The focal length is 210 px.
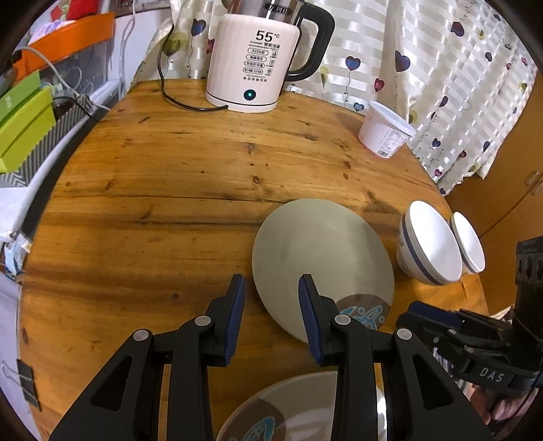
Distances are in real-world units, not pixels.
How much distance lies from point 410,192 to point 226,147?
34.8 cm

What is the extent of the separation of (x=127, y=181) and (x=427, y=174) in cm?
65.3

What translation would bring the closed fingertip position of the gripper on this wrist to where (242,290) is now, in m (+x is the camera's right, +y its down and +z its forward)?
(-0.015, 0.000, -0.021)

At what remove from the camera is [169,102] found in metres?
0.301

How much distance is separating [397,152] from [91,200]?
2.019 feet

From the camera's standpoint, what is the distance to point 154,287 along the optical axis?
147 millimetres

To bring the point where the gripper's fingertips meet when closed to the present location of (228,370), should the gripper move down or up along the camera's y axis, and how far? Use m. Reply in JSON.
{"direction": "down", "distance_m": 0.074}

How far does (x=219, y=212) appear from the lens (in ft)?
0.664

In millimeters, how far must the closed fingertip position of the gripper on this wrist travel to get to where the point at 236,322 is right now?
47

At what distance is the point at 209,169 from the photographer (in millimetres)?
230

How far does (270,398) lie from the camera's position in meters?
0.106

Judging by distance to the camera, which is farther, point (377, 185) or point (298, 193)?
point (377, 185)

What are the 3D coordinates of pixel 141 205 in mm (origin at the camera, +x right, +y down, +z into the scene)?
(-130, -22, 182)

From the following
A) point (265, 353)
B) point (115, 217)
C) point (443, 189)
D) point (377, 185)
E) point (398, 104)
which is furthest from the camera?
point (443, 189)

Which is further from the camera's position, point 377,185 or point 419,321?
point 377,185

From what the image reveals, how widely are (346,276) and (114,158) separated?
0.307 m

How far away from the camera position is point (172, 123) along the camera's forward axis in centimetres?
26.4

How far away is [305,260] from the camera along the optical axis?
0.617 feet

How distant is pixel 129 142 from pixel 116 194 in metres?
0.098

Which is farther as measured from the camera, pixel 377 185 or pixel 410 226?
pixel 377 185

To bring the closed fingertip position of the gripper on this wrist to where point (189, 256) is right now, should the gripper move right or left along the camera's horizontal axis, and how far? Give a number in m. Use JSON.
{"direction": "left", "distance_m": 0.070}

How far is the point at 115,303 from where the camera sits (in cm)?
12.9

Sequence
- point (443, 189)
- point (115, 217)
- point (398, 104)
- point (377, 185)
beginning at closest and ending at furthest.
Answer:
point (115, 217), point (377, 185), point (398, 104), point (443, 189)

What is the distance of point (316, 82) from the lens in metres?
0.445

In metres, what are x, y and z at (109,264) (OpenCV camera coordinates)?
(-0.143, 0.033, 0.143)

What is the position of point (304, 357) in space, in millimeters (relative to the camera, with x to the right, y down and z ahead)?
(29, 108, 148)

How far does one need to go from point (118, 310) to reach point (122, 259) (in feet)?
0.152
